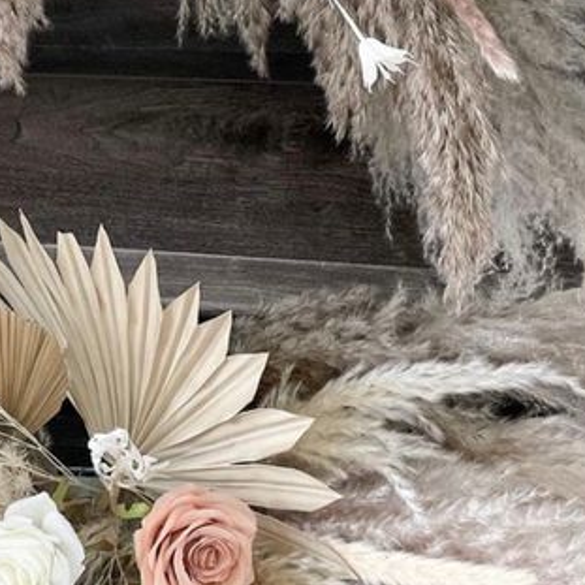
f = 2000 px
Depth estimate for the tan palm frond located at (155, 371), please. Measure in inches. 49.2 inches
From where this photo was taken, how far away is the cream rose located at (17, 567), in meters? 1.183 meters
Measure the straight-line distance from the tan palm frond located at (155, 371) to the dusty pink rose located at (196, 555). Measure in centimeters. 12.6 centimeters
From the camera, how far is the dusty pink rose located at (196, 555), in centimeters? 117.4 centimeters
